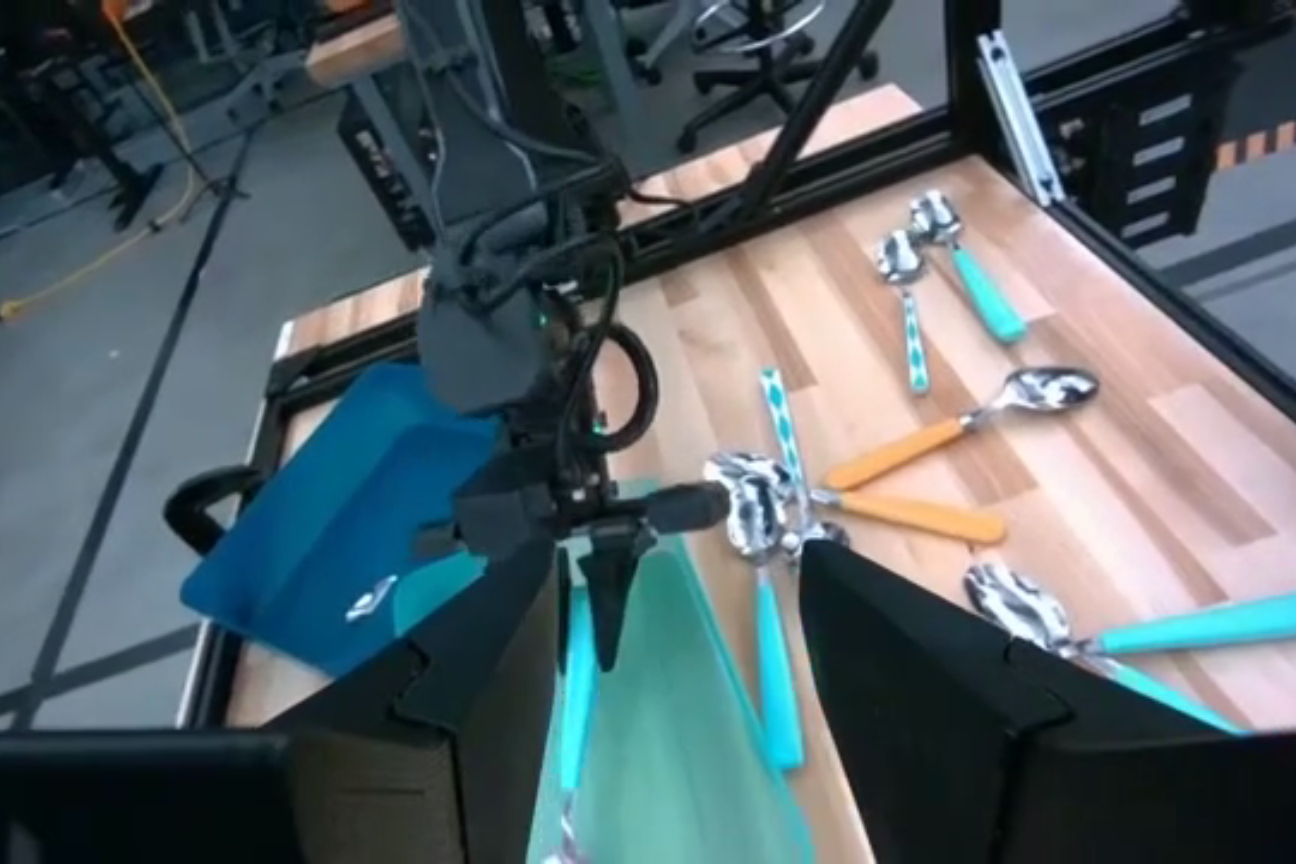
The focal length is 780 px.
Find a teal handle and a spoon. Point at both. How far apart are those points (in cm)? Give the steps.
Teal handle: at (1009, 327), depth ≈ 55.5 cm
Spoon: at (1045, 387), depth ≈ 51.1 cm
Gap across the image ≈ 4.6 cm
Depth gap = 55.5 − 51.1 = 4.4 cm
Straight-line distance = √(gap across the image² + depth gap²) = √(4.6² + 4.4²) = 6.4 cm
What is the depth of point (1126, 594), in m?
0.417
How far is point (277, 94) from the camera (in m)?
4.447
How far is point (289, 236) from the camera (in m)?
3.204
